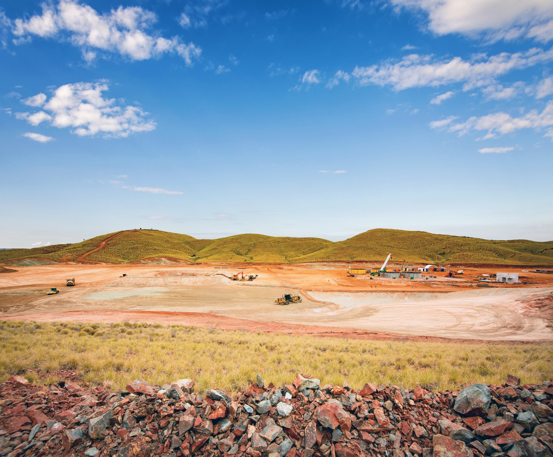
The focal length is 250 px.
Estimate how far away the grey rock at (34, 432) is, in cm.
521.9
